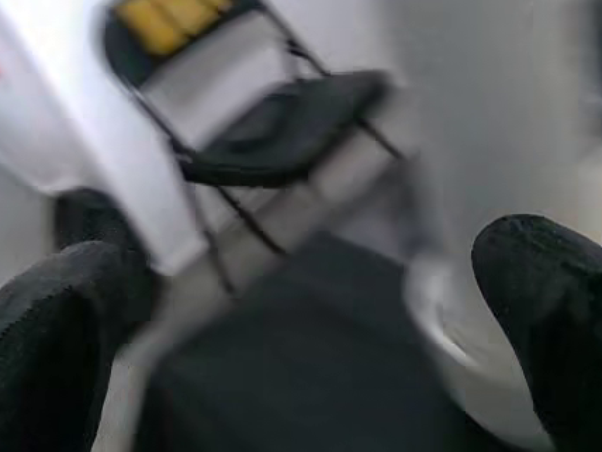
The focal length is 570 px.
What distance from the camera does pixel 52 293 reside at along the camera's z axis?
0.240 feet

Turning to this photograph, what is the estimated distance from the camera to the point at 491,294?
10.1cm

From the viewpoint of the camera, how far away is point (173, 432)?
0.26 m

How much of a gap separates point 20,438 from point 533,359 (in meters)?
0.07

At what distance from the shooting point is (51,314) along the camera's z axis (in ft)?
0.23

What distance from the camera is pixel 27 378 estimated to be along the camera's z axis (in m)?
0.07

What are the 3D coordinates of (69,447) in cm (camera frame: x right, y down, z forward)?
(-3.1, 2.9, 7.6)

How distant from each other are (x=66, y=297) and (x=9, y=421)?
1.7 centimetres

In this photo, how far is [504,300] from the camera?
9.6cm

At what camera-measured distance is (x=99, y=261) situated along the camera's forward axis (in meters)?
0.09

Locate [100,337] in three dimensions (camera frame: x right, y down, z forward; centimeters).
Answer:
(-3.0, 1.7, 8.5)

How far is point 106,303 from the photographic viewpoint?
8.8 centimetres

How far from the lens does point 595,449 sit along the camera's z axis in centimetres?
7.6

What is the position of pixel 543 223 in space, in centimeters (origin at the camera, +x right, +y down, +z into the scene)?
(3.8, -0.1, 9.2)
